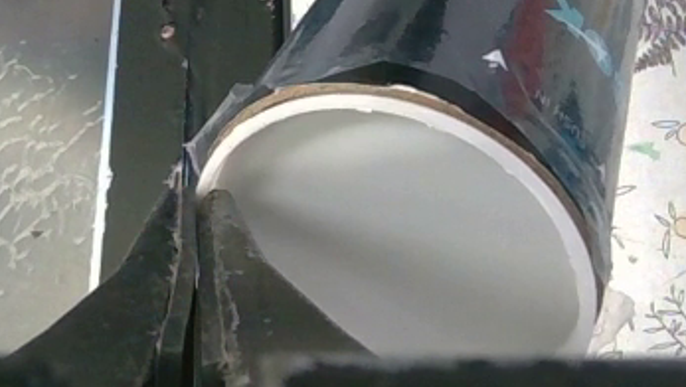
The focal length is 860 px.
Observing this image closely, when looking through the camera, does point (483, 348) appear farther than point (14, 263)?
No

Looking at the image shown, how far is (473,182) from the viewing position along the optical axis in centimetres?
13.0

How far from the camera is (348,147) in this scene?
0.432 feet

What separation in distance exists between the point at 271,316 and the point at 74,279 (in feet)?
1.461

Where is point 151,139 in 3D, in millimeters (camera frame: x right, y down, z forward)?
(-117, -33, 510)

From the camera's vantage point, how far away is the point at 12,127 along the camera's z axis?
0.580 meters

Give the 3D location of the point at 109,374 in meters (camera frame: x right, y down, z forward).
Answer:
(-0.020, 0.015, 0.073)

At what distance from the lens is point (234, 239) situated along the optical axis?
0.116 meters

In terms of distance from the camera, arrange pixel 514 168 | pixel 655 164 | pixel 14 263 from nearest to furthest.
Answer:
pixel 514 168 → pixel 655 164 → pixel 14 263

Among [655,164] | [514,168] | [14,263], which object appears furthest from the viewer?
[14,263]

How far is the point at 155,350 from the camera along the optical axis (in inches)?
3.13

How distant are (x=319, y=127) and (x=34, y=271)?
44.3 cm

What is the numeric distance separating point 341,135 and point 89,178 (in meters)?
0.425

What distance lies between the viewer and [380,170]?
133mm

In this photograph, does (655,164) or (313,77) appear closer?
(313,77)

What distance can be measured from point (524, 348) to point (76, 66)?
19.20 inches

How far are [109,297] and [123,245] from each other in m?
0.414

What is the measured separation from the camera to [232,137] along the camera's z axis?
131 millimetres

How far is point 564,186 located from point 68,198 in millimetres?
451

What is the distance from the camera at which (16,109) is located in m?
0.583

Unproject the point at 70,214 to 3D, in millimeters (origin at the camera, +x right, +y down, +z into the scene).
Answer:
(-172, 14, 524)

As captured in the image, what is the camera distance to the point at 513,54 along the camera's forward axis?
5.42 inches
